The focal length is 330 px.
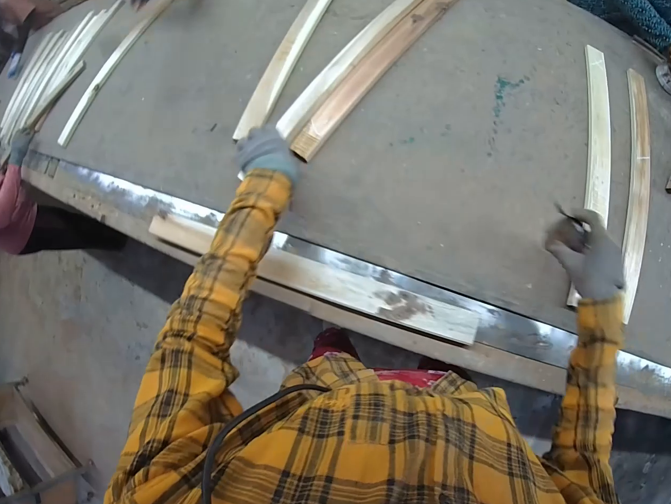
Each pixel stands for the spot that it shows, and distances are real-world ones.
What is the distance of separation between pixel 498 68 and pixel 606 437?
2.118ft

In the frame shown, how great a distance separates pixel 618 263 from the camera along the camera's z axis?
29.1cm

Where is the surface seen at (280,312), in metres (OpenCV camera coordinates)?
(-0.227, 0.250, 1.317)

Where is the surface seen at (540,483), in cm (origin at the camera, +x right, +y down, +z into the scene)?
(16.3, 18.4, 17.2)

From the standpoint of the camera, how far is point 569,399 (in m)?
0.306

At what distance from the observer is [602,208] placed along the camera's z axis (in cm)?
42.5

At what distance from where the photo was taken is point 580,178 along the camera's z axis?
45.9 centimetres

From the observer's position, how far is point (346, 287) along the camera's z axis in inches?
19.10

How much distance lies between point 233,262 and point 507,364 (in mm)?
428

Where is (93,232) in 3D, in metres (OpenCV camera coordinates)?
(-1.419, -0.125, 1.522)

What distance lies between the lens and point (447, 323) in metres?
0.448

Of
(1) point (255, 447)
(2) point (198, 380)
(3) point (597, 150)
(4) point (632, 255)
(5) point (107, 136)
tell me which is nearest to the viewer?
(1) point (255, 447)

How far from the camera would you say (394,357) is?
49.69 inches

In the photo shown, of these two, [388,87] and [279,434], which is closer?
[279,434]

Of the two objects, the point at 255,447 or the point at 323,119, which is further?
the point at 323,119

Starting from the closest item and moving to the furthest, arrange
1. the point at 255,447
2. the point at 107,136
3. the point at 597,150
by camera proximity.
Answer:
the point at 255,447
the point at 597,150
the point at 107,136

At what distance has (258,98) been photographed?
1.853 ft

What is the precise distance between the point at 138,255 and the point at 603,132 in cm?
188.8

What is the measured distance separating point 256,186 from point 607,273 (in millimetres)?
445

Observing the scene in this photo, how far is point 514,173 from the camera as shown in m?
0.480

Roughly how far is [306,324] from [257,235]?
1011 millimetres

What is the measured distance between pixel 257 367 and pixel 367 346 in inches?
19.42

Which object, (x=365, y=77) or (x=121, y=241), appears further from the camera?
(x=121, y=241)
